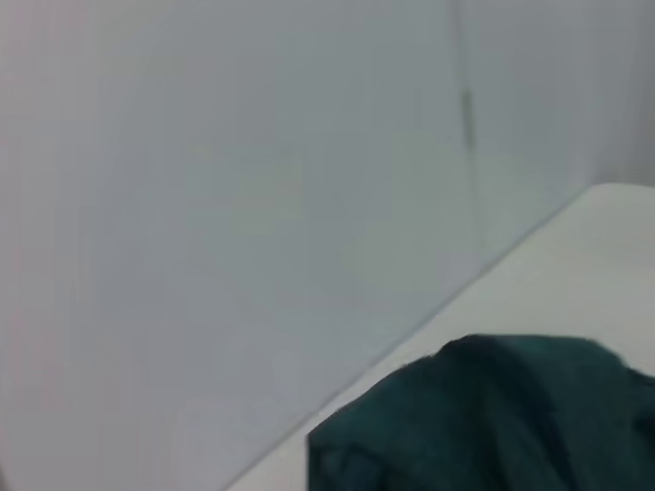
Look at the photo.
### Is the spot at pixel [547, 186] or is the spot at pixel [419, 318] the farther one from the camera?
Probably the spot at pixel [547, 186].

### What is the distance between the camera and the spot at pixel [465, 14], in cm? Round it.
Its depth is about 54 centimetres.

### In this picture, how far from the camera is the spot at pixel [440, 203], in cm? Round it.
Roughly 57 centimetres.

